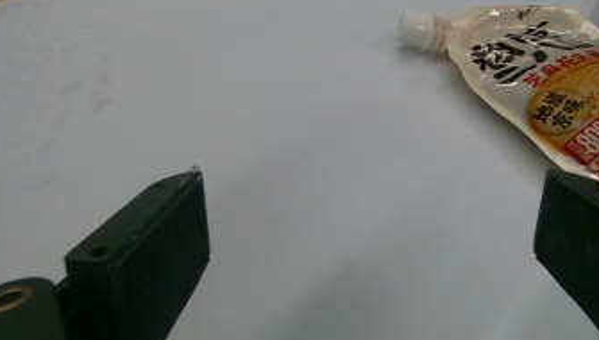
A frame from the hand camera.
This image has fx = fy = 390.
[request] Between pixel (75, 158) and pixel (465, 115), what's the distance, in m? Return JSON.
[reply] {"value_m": 0.201}
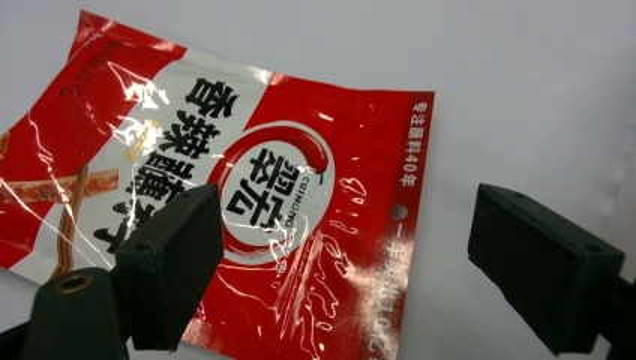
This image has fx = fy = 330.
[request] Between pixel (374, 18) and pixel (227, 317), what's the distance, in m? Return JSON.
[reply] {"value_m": 0.224}
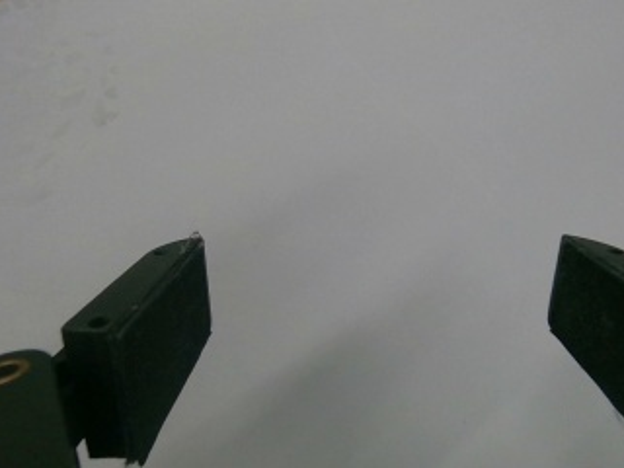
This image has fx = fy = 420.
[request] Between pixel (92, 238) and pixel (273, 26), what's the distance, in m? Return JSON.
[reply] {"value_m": 0.175}
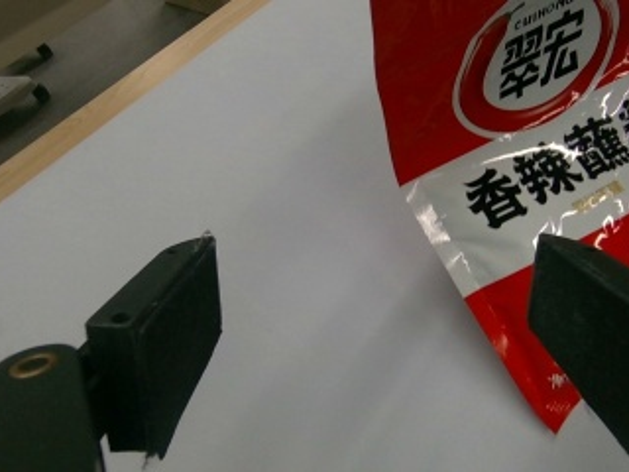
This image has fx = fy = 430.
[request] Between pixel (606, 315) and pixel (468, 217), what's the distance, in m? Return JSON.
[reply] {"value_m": 0.122}
